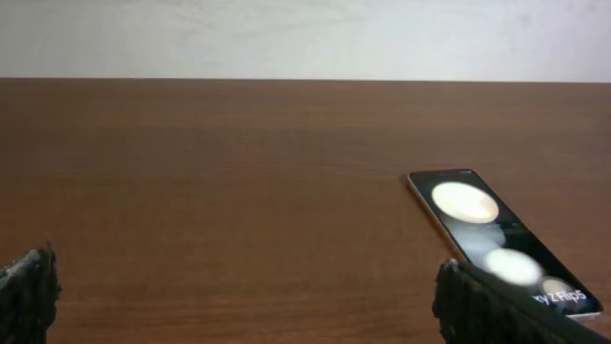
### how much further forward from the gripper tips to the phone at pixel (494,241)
Looks like 7.6 inches.

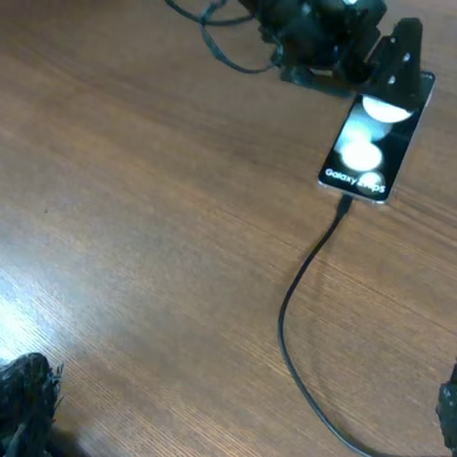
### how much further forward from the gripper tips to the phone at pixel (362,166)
Looks like 13.0 inches.

